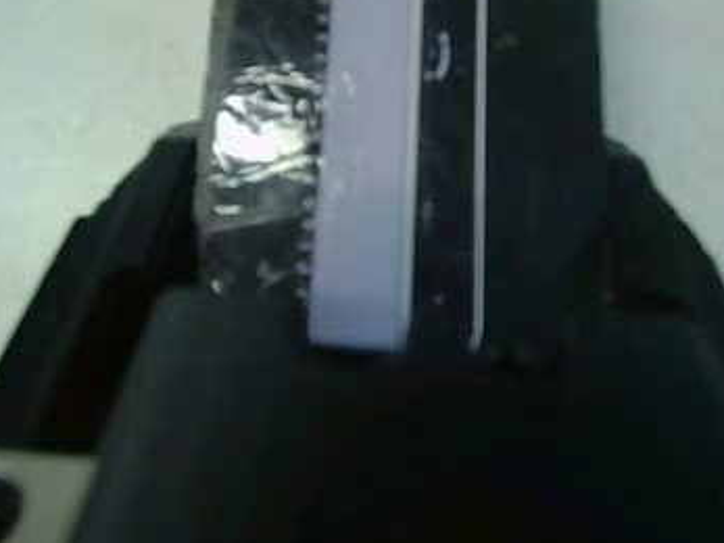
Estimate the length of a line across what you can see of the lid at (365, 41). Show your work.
Real size ≈ 5.7 cm
Opposite edges: (213, 32), (597, 55)
Size in the image = √((597 - 213)² + (55 - 32)²) = 385 px
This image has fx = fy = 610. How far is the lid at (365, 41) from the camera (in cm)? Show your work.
Distance from the camera = focal length × real size / size in the image = 610 × 5.7 / 385 = 9.0 cm
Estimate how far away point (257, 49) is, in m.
0.091
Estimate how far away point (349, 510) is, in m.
0.045
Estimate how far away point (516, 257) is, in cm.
8.2
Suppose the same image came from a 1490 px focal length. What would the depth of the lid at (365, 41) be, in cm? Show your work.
Distance from the camera = focal length × real size / size in the image = 1490 × 5.7 / 385 = 22.1 cm
